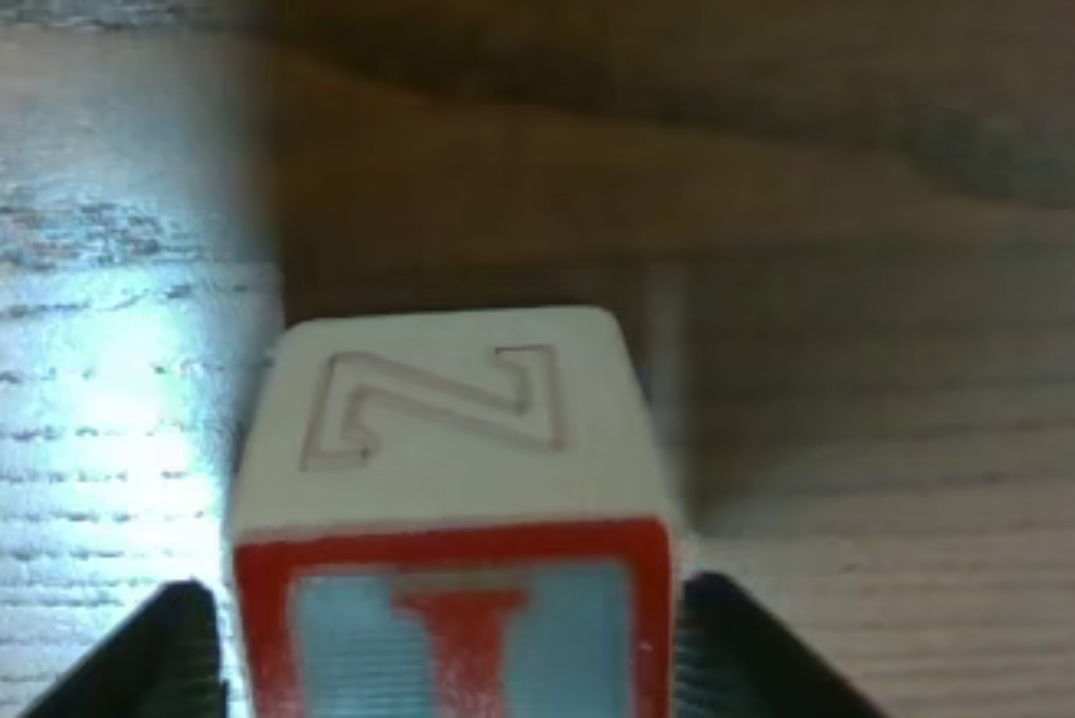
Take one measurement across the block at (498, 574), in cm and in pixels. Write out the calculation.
Physical span ≈ 3.0 cm
Opposite edges: (235, 582), (674, 569)
Span in pixels = √((674 - 235)² + (582 - 569)²) = 439 px
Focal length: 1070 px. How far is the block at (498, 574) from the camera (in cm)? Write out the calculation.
Distance from the camera = focal length · physical span / span in pixels = 1070 · 3.0 / 439 = 7.3 cm
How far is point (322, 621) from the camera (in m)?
0.074
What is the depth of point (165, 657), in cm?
8.1
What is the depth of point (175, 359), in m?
0.099
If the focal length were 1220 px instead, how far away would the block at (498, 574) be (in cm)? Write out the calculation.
Distance from the camera = focal length · physical span / span in pixels = 1220 · 3.0 / 439 = 8.3 cm
